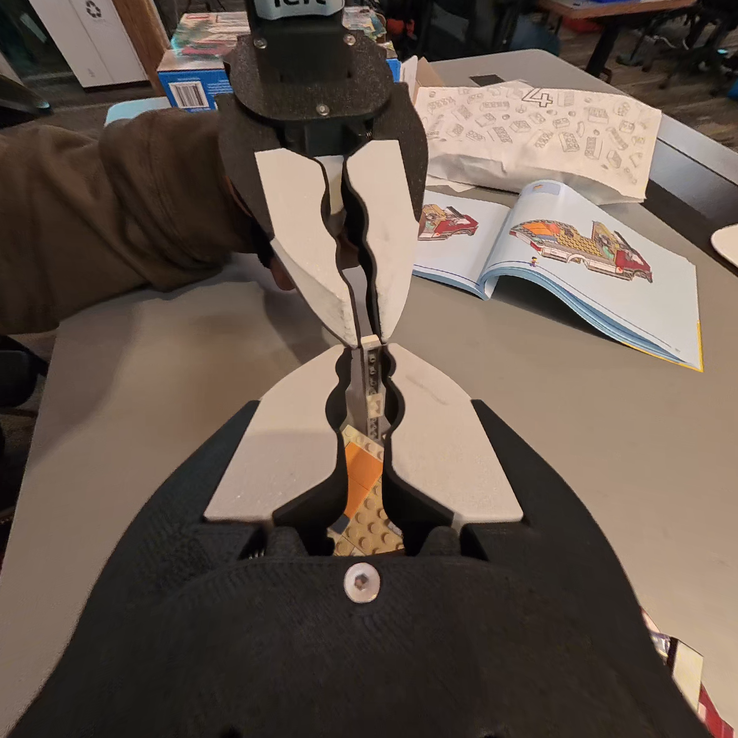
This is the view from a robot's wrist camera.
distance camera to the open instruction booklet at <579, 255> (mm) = 242
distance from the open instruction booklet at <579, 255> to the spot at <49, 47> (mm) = 4907
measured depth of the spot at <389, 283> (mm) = 131
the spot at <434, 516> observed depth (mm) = 65
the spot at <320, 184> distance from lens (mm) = 133
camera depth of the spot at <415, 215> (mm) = 137
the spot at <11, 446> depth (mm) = 264
